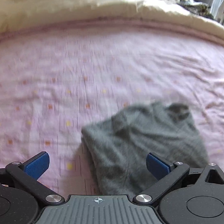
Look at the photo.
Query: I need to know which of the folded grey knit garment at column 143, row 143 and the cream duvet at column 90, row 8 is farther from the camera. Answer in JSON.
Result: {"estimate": "cream duvet"}
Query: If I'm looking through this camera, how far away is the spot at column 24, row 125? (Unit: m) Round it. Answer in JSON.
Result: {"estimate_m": 0.26}
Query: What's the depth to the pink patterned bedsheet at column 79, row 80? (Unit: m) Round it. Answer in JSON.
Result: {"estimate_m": 0.35}
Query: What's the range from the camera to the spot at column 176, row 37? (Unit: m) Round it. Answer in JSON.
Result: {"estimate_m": 0.62}
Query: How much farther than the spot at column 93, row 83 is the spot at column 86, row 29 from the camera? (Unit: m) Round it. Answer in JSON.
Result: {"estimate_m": 0.21}
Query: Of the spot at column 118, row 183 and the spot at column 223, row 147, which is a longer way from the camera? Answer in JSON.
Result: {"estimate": "spot at column 223, row 147"}
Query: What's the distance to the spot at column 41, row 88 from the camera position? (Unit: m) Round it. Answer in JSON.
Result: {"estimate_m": 0.32}
